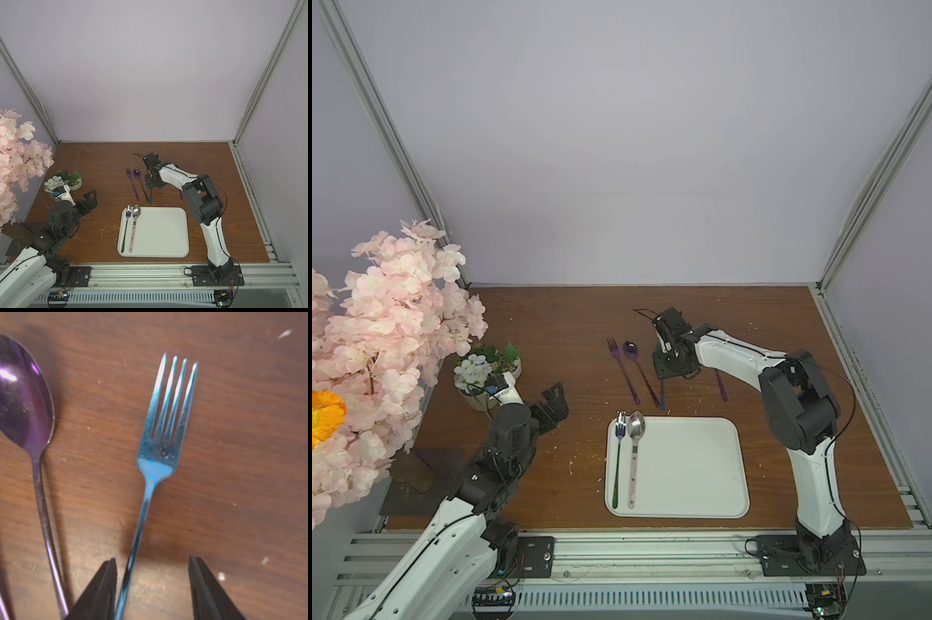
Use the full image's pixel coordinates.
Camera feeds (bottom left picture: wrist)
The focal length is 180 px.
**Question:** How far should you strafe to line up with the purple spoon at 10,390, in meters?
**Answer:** left 0.068 meters

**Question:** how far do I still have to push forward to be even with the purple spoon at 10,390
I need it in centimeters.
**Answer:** 3.4 centimeters

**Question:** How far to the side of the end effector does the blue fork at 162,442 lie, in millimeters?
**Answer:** right 11 millimeters

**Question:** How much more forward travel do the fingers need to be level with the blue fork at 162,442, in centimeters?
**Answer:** 3.3 centimeters

